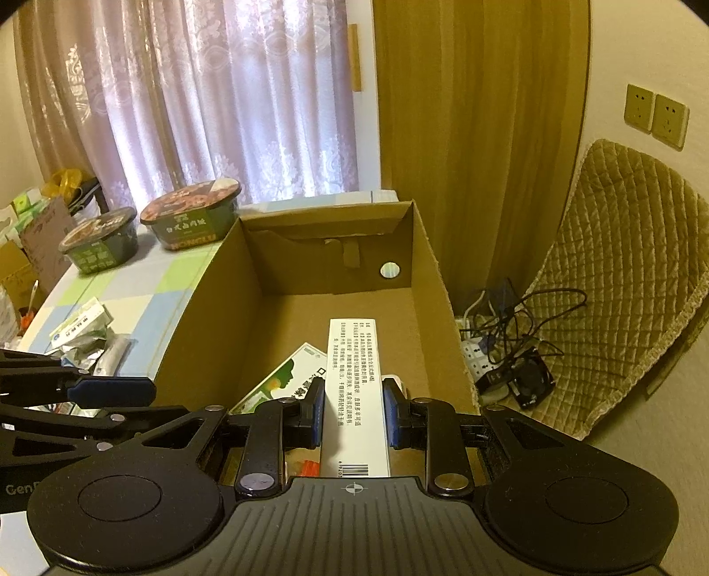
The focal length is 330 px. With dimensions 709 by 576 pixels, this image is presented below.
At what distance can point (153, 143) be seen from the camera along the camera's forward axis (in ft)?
4.023

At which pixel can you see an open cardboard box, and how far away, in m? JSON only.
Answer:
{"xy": [328, 212], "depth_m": 0.374}

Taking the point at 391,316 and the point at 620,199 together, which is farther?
the point at 620,199

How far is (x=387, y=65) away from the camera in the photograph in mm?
512

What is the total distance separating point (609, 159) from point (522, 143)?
8.50 inches

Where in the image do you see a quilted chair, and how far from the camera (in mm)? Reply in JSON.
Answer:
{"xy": [621, 274], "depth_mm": 485}

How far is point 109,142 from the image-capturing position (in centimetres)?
118.8

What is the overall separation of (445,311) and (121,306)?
53.0 centimetres

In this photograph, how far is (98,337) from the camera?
0.372m

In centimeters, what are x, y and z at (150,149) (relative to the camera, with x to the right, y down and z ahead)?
(-97.6, -75.8, 124.7)

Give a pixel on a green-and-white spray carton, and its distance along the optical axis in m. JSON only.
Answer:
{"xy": [284, 381], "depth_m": 0.318}

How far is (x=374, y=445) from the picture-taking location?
10.8cm

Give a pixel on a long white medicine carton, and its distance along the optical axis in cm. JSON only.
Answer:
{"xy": [355, 381], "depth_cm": 12.5}

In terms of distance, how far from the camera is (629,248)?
0.455m

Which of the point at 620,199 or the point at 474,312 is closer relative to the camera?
the point at 620,199

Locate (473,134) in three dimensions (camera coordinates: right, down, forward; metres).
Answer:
(0.259, -0.372, 0.614)

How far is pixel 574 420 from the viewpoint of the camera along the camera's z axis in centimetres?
58.8

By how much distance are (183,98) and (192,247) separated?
3.657ft

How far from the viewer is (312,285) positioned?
17.61 inches

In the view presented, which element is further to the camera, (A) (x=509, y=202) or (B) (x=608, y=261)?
(A) (x=509, y=202)

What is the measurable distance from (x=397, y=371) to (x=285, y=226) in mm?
214
